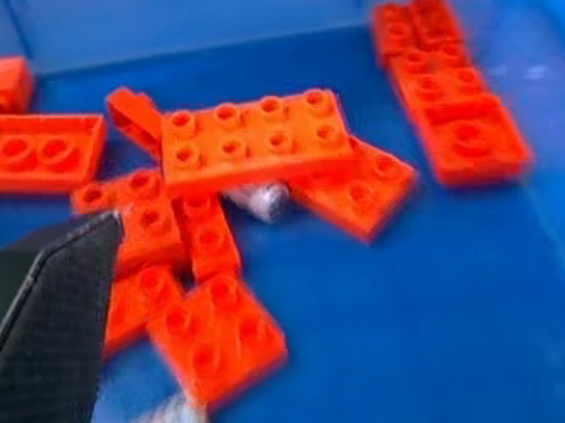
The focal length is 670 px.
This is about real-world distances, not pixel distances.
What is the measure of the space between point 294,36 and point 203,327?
144mm

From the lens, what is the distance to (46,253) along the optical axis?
76mm

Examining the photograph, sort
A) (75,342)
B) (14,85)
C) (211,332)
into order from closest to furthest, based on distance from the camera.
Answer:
(75,342) → (211,332) → (14,85)

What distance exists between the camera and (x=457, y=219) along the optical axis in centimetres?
22.3

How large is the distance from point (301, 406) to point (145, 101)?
0.131 metres

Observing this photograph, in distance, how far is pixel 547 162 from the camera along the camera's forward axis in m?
0.226

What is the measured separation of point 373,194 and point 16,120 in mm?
131

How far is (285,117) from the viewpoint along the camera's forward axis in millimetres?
230

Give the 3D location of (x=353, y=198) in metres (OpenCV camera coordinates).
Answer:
(0.023, -0.005, 0.222)

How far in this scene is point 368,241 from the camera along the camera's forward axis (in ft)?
0.713

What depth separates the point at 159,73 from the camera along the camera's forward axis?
0.893 ft

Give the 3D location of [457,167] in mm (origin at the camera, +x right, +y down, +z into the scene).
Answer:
(58, -15, 223)

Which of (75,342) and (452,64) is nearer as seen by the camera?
(75,342)

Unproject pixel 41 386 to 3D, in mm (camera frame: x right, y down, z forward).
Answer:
(-26, 19, 70)

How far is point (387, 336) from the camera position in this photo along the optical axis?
197 mm

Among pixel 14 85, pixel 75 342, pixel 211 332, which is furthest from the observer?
pixel 14 85

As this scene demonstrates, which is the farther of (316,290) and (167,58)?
(167,58)

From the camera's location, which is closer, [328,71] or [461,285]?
[461,285]

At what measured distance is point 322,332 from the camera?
0.196 meters

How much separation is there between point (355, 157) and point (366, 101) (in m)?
0.040

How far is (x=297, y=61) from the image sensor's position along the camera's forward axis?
0.900ft

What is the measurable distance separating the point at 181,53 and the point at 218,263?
0.113 meters

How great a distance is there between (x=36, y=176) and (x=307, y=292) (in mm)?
101
